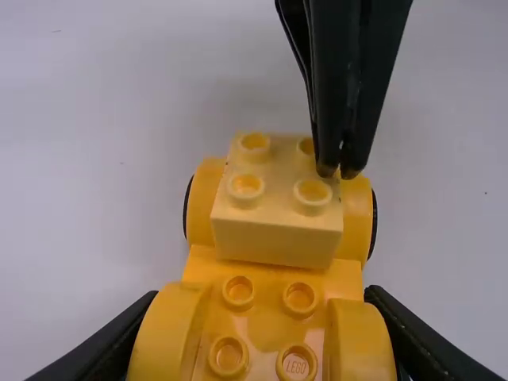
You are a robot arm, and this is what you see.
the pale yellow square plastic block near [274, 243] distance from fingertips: 2.5 cm
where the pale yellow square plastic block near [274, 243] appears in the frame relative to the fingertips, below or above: above
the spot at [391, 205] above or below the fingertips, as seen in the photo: above
